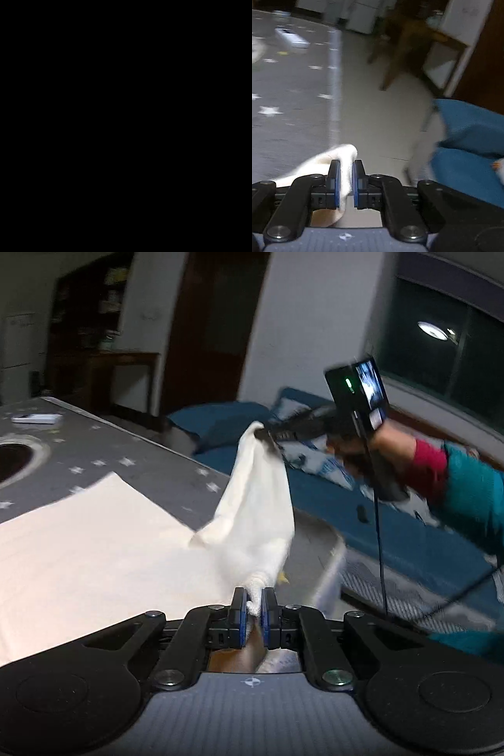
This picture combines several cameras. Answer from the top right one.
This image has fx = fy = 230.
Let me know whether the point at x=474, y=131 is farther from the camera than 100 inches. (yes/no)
no
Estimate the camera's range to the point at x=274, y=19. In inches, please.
31.8 inches
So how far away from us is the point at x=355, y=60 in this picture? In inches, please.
111.5 inches
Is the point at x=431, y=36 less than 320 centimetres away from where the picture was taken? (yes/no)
yes
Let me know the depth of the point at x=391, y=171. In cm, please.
136.5 centimetres
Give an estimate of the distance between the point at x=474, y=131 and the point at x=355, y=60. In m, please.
2.137 metres
